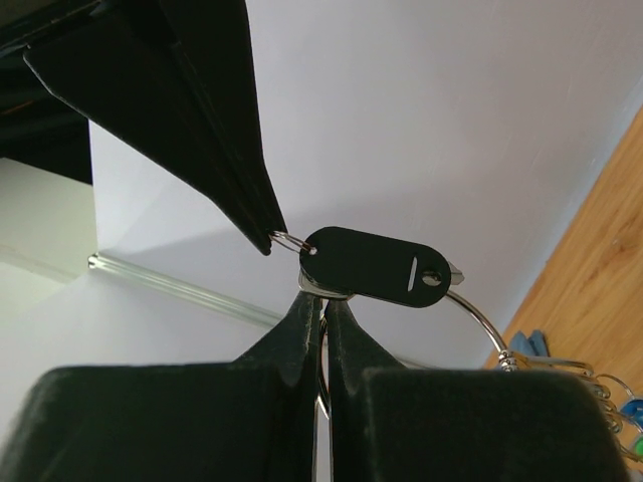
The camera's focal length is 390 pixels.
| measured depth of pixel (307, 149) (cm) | 72 |
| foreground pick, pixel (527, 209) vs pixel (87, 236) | pixel (527, 209) |
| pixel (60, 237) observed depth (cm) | 172 |
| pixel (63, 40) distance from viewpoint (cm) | 9 |
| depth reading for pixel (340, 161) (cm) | 72 |
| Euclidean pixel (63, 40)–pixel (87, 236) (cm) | 196 |
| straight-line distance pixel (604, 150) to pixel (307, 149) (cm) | 48 |
